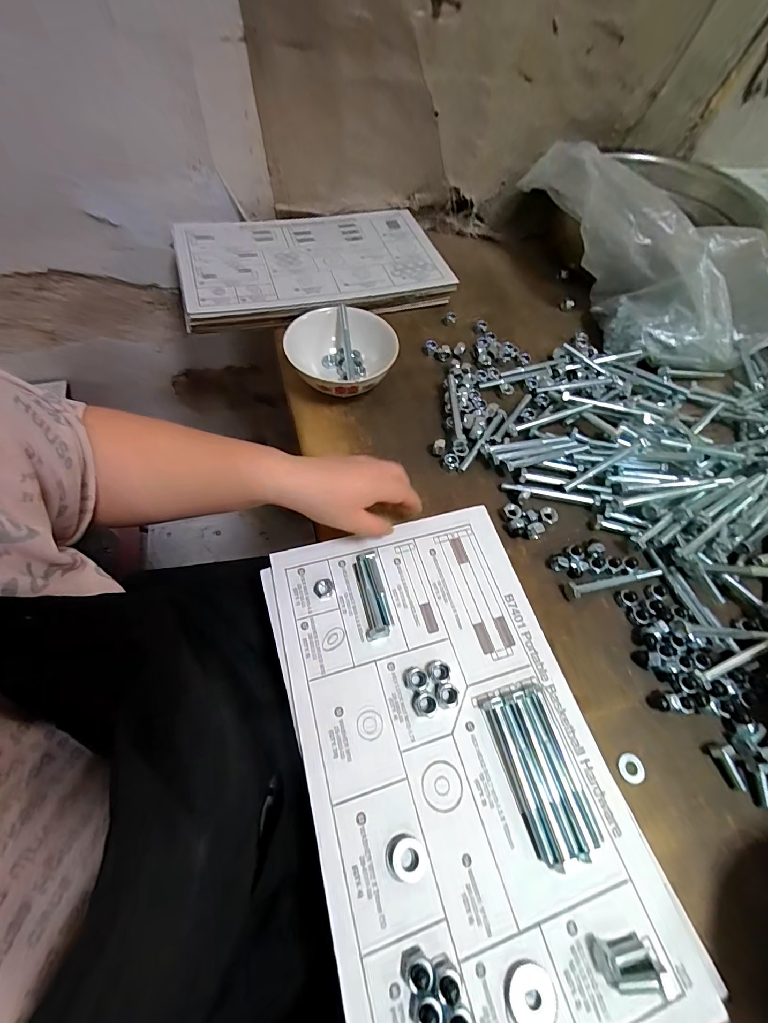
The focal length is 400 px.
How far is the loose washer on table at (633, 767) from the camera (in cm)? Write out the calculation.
Edge pixels: (631, 753), (631, 785)
Physical size ≈ 2.6 cm
Size in the image = 785 - 753 = 32 px
Distance = focal length · physical size / size in the image = 400 · 2.6 / 32 = 32.5 cm
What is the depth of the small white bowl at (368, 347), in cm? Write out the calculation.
Edge pixels: (283, 349), (399, 349)
Physical size ≈ 14.4 cm
Size in the image = 399 - 283 = 116 px
Distance = focal length · physical size / size in the image = 400 · 14.4 / 116 = 49.7 cm
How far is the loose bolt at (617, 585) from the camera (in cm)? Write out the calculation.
Edge pixels: (562, 592), (662, 575)
Physical size ≈ 9.8 cm
Size in the image = √((662 - 562)² + (592 - 575)²) = 101 px
Distance = focal length · physical size / size in the image = 400 · 9.8 / 101 = 38.8 cm
